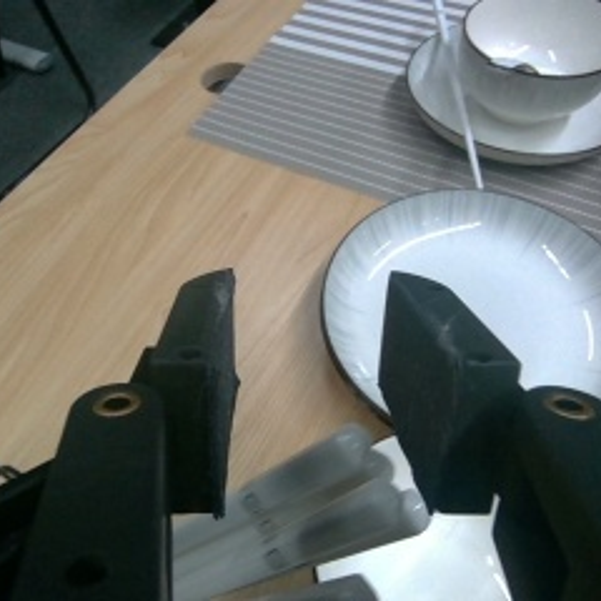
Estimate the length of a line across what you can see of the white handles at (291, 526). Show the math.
True size: about 2.0 cm
Endpoints: (274, 470), (304, 565)
Size in the image = sqrt((304 - 274)^2 + (565 - 470)^2) = 100 px
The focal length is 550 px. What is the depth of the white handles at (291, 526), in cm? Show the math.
Depth = focal length * true size / size in the image = 550 * 2.0 / 100 = 11.0 cm
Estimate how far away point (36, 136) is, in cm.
143.6
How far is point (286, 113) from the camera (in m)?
0.478
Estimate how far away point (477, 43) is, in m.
0.424
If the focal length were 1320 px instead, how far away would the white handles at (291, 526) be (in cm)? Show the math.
Depth = focal length * true size / size in the image = 1320 * 2.0 / 100 = 26.4 cm
